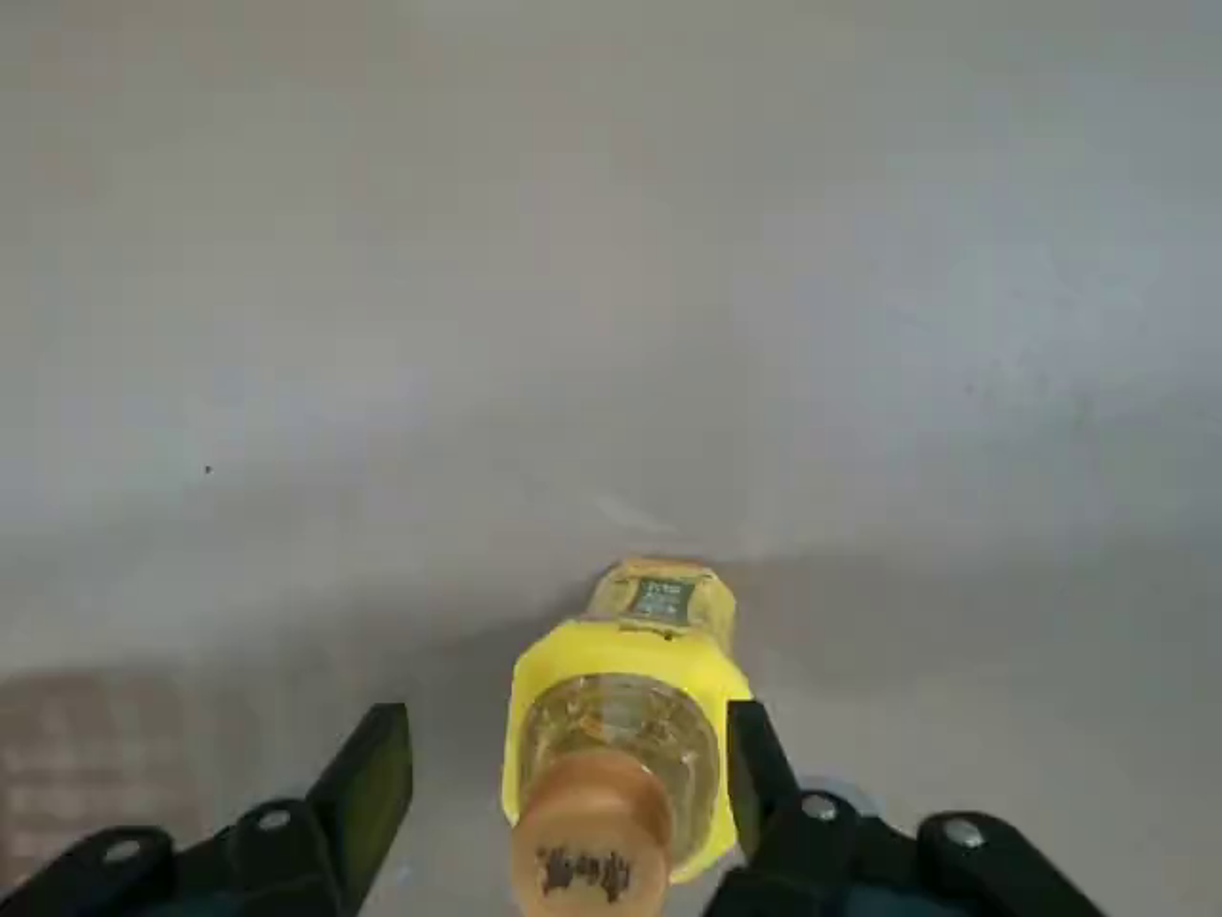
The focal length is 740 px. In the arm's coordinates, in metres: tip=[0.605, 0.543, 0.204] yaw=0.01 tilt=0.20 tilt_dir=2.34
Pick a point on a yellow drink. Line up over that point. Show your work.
Yellow drink: at (621, 734)
Spot straight below the gripper: (577, 714)
Error right in the image ≈ 0.010 m
Error up in the image ≈ -0.004 m
Image right, in the arm's axes = (cos(yaw), sin(yaw)) = (cos(0.01), sin(0.01)) = (1.000, 0.010)
Image up, in the arm's axes = (-sin(yaw), cos(yaw)) = (-0.010, 1.000)
Move = error right × image right + error up × image up = 0.010 × (1.000, 0.010) + (-0.004) × (-0.010, 1.000) = (0.010, -0.004) m
New position = tip + move = (0.605, 0.543) + (0.010, -0.004) = (0.615, 0.539) m
Distance to move = √(0.010² + (-0.004)²) = 0.011 m
Lined up already (within 0.02 m)? 0.011 < 0.02, so yes
